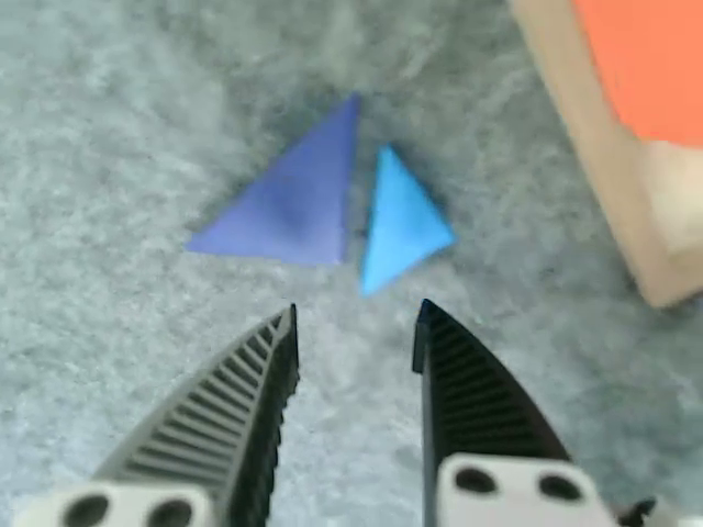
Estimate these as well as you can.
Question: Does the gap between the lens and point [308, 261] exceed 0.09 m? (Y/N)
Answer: Y

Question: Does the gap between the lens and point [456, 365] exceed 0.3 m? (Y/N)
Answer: N

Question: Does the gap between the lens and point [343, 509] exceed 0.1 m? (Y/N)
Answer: Y

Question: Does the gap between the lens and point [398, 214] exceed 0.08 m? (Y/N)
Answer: Y

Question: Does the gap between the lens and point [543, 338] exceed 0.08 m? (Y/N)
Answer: Y

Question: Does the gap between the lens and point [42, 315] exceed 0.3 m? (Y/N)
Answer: N

